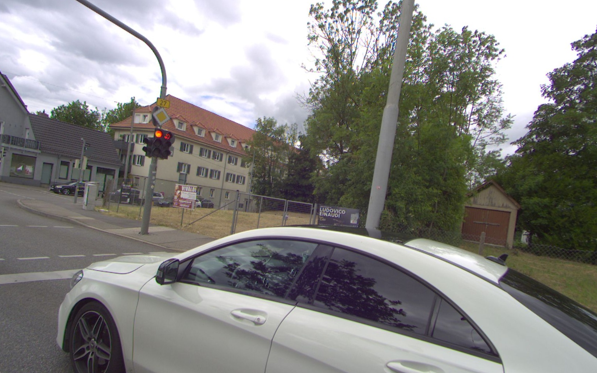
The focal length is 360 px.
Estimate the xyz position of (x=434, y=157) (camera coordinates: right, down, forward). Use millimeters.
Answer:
(4602, -932, 12472)

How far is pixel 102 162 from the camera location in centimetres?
4179

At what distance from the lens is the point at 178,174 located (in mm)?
51843

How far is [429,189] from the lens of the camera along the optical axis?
1168 centimetres

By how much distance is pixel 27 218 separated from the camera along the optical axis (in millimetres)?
11859

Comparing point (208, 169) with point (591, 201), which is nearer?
point (591, 201)

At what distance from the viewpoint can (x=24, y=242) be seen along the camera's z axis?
765 centimetres

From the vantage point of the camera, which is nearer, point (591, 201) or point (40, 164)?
point (591, 201)

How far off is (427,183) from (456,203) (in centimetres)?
322

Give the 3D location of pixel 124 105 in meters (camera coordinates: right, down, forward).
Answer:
(-29.71, -13.22, 62.20)

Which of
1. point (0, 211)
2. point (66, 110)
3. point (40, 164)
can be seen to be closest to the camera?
point (0, 211)

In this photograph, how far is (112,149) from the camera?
4474 cm

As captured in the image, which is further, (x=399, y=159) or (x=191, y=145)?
(x=191, y=145)

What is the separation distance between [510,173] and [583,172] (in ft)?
11.7

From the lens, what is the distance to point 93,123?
49.9m

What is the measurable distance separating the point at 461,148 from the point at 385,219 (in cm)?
790

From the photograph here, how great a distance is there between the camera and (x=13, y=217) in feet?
38.2

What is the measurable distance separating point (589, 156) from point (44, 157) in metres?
45.1

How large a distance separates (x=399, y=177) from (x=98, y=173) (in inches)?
1608

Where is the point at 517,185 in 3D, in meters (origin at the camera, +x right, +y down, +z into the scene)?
(12.74, -0.04, 21.41)

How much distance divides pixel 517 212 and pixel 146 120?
45625mm

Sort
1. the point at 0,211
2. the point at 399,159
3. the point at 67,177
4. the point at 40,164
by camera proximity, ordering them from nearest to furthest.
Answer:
the point at 399,159 → the point at 0,211 → the point at 40,164 → the point at 67,177

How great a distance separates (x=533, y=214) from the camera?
2094 cm
